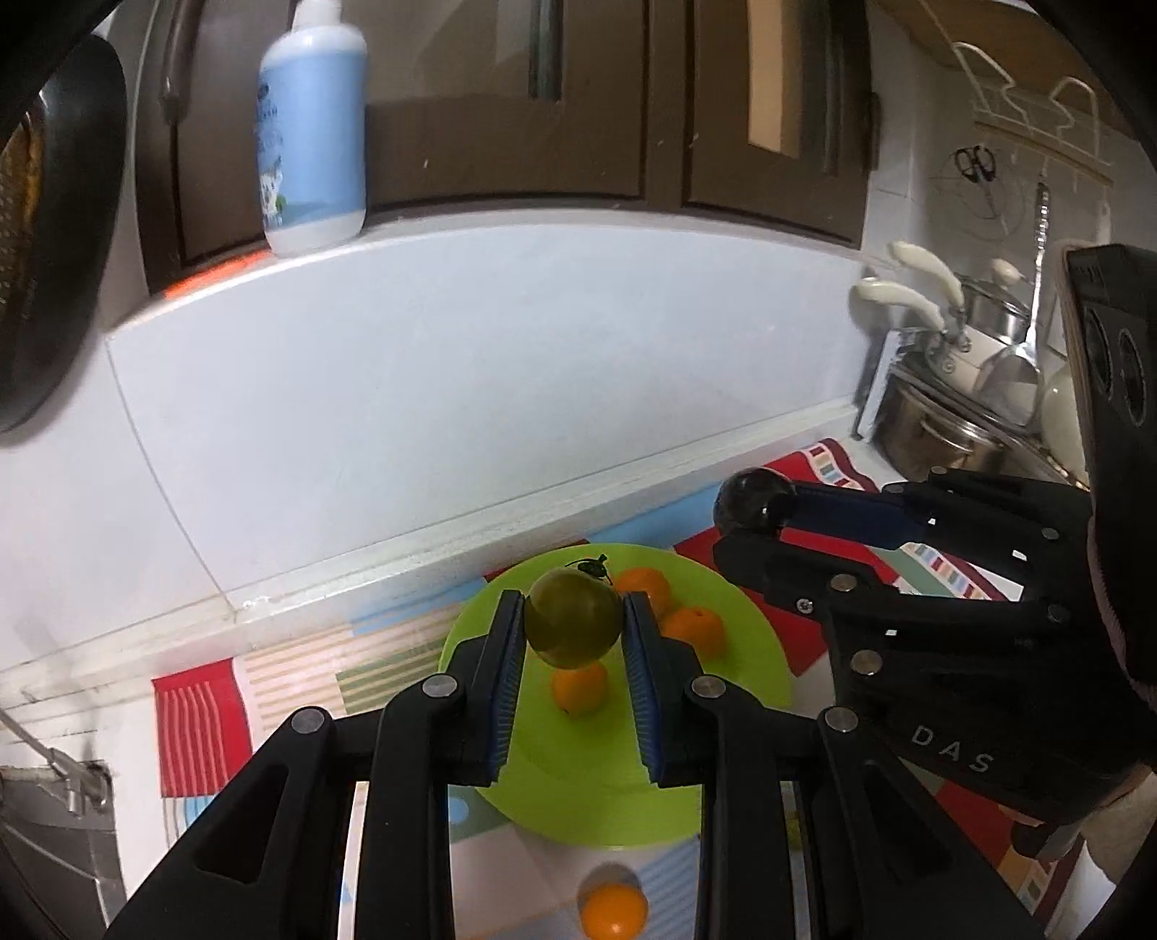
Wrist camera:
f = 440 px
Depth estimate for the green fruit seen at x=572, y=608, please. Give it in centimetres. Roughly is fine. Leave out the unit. 11
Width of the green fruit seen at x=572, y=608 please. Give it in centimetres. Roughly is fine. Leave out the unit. 3
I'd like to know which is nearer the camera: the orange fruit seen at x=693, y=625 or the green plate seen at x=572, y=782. green plate
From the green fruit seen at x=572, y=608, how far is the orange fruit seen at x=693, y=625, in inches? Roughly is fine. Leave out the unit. 7
